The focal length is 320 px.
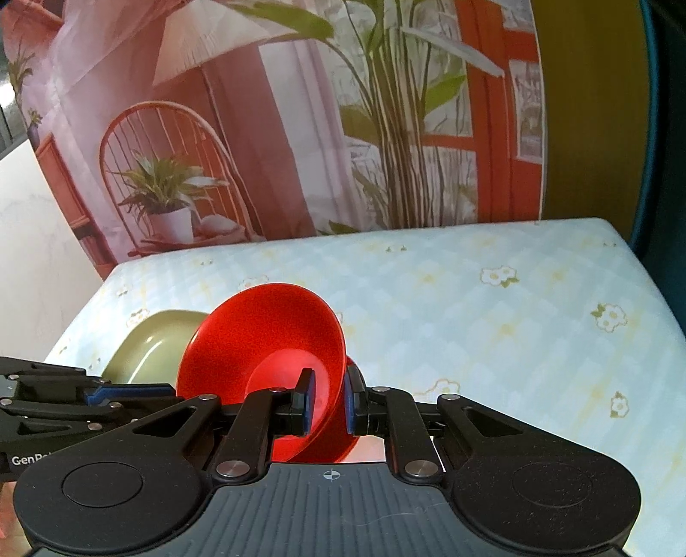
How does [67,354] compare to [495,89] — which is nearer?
[495,89]

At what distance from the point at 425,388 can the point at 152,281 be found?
0.49m

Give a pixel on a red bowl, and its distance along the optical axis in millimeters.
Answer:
[266, 343], 203 millimeters

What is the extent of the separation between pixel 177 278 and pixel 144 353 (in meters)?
0.20

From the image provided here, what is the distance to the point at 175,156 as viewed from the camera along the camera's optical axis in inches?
20.37

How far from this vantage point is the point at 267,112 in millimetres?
428

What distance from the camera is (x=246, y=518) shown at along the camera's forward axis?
0.04 metres

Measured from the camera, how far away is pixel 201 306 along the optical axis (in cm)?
40.9

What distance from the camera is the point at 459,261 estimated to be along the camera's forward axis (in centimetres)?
35.7

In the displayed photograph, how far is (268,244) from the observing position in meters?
0.52

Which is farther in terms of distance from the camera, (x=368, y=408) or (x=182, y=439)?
(x=368, y=408)

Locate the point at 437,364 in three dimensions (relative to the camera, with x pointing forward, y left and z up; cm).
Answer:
(25.8, -8.9, -5.4)

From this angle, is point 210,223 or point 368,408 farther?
point 210,223

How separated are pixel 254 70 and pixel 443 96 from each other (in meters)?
0.28

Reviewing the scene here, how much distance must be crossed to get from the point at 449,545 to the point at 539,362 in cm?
24.7

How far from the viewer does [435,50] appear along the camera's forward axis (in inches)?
11.97

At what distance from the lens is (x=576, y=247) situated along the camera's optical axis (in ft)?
1.05

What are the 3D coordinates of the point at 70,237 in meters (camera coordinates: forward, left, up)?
(0.850, 0.934, 0.224)
